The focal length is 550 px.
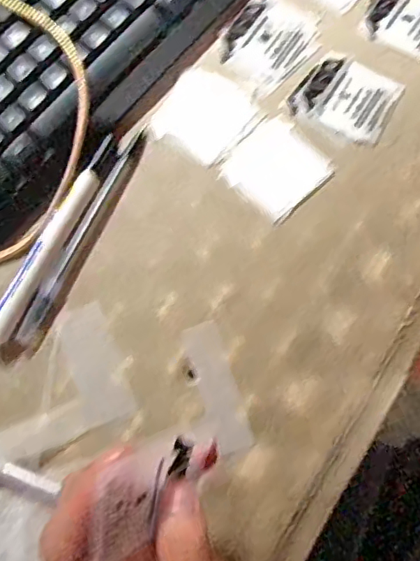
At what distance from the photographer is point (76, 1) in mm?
339

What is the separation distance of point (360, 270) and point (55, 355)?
0.611 ft

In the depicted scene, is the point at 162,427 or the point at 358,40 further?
the point at 358,40

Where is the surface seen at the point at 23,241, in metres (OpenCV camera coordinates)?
(-0.114, -0.024, 0.329)

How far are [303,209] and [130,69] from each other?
142 millimetres

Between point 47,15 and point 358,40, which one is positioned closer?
point 47,15

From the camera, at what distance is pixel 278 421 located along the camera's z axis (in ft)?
1.01

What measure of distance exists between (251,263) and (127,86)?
138 millimetres

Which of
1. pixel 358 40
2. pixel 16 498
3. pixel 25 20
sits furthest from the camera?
pixel 358 40

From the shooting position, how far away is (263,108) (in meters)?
0.36

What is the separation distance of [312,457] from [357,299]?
92 mm

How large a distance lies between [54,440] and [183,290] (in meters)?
0.11

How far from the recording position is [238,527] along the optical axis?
0.29m

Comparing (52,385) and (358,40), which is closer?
(52,385)

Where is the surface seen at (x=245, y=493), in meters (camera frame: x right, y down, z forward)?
(0.018, 0.112, 0.297)

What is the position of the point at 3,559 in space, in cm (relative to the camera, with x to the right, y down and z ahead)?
(-10.8, 14.4, 28.8)

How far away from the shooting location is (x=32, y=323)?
12.38 inches

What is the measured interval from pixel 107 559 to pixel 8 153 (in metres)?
0.23

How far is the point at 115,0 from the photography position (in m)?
0.34

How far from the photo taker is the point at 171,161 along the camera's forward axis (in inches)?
13.74

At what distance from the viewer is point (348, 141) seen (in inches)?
13.89

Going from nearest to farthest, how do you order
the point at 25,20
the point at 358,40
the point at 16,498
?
1. the point at 16,498
2. the point at 25,20
3. the point at 358,40

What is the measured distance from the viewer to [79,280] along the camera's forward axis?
0.33m
